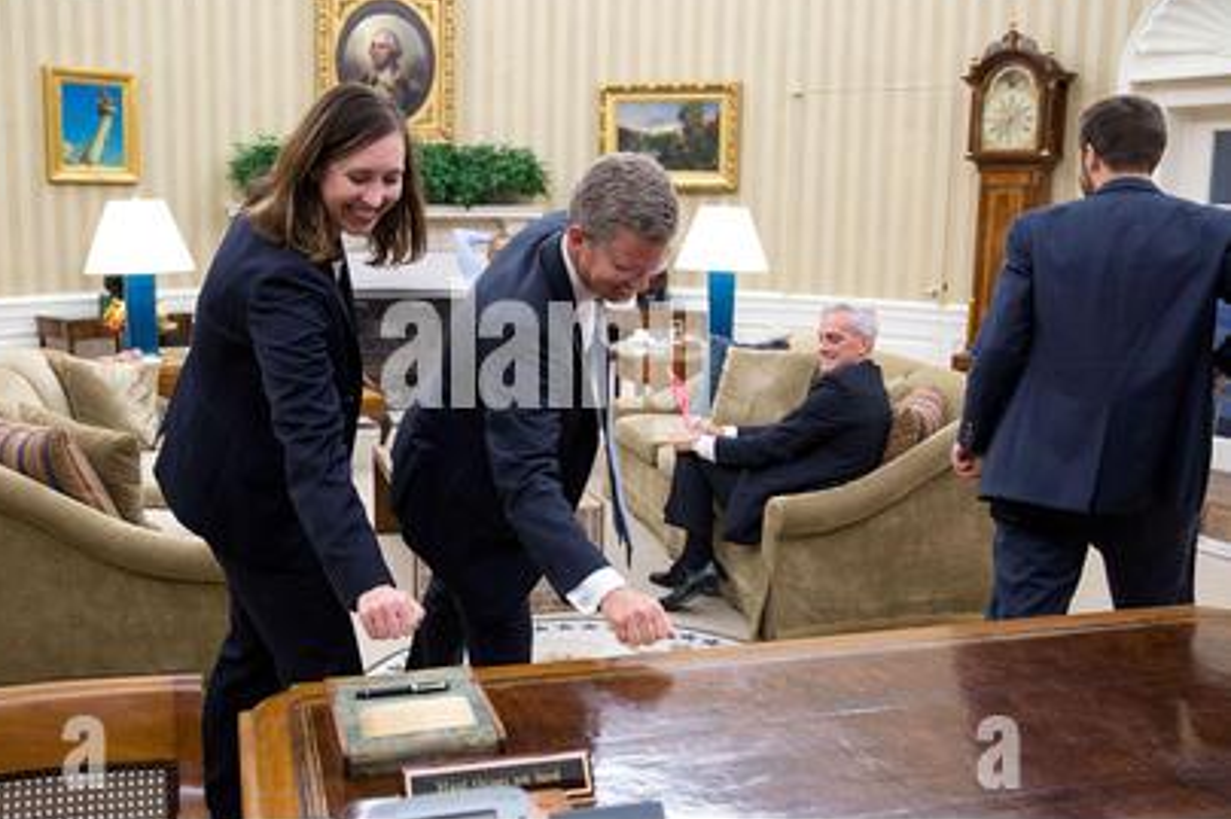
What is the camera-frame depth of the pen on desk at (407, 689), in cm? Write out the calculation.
Opposite edges: (354, 693), (450, 685)
Physical size across the line of sight ≈ 12.9 cm
Apparent size = √((450 - 354)² + (693 - 685)²) = 96 px
Focal length ≈ 1230 px
Distance = focal length · physical size / apparent size = 1230 · 12.9 / 96 = 165.3 cm
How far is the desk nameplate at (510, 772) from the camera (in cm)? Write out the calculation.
Opposite edges: (401, 775), (593, 775)
Physical size across the line of sight ≈ 21.7 cm
Apparent size = 593 - 401 = 192 px
Distance = focal length · physical size / apparent size = 1230 · 21.7 / 192 = 139.0 cm
